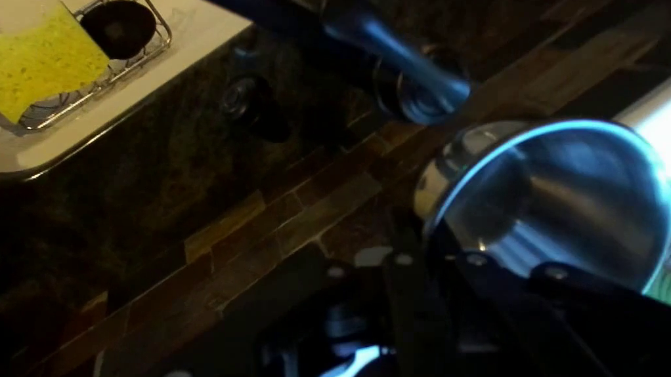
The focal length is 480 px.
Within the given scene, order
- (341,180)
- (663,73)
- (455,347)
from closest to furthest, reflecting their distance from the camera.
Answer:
(455,347), (663,73), (341,180)

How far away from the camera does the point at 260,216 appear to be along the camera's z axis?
1.562 feet

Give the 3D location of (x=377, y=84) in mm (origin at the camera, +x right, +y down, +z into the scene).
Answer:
(26, -66, 306)

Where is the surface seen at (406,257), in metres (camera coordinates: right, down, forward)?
(0.019, 0.019, 0.131)

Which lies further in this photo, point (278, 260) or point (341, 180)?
point (341, 180)

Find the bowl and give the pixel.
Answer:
(562, 196)

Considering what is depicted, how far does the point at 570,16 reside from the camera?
47.0cm

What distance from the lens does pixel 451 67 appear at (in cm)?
25.9

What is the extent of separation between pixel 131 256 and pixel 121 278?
3.0 centimetres

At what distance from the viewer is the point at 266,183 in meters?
0.522

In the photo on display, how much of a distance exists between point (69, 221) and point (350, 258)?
30.3 centimetres

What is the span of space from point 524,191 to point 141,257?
44.0 cm

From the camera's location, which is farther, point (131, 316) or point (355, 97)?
point (355, 97)

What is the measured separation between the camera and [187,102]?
468 mm

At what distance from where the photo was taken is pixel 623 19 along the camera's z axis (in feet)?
1.380

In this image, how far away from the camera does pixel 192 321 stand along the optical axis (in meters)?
0.399

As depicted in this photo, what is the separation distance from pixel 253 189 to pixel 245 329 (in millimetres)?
433

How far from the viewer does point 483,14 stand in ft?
1.738
